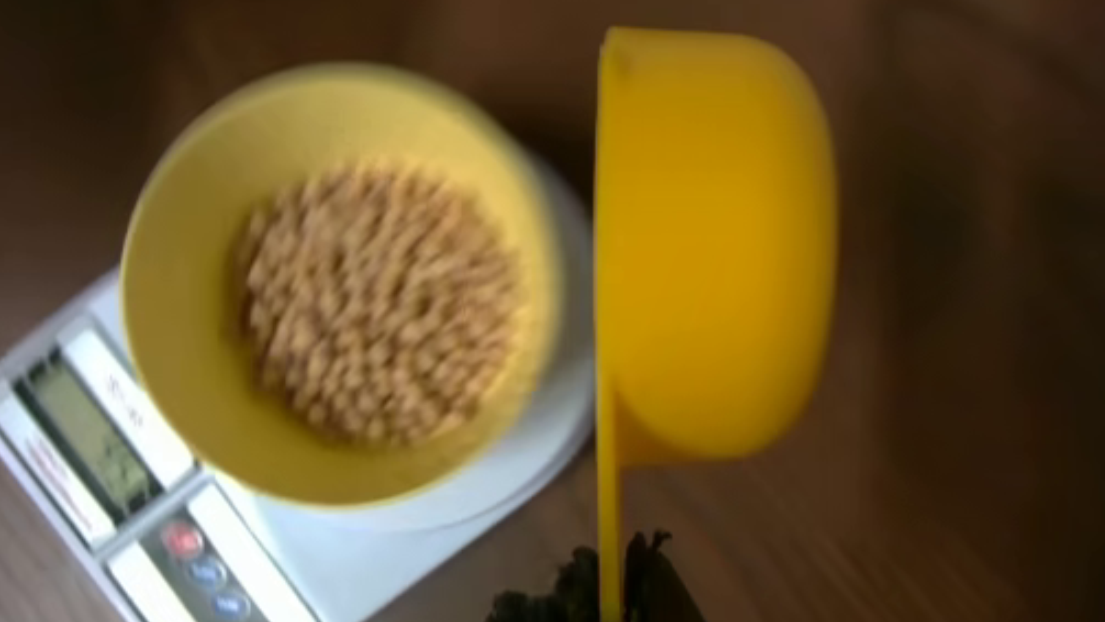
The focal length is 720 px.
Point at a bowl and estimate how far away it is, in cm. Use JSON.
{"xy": [321, 115], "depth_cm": 20.6}
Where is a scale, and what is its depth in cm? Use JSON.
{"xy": [238, 574], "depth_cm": 25.5}
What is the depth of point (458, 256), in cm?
22.5
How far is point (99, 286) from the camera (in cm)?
25.2
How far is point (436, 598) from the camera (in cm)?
27.7
